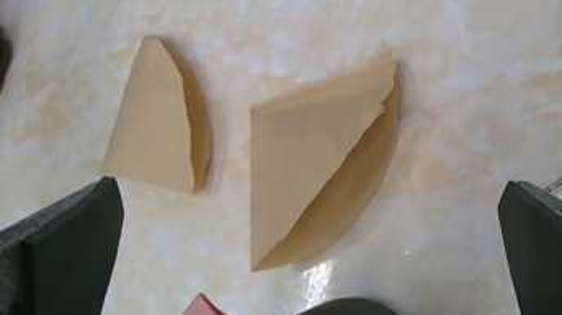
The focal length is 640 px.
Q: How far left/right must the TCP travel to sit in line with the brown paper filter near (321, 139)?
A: That's 1 mm right.
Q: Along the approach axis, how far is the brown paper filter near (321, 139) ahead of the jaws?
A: 149 mm in the pointing direction.
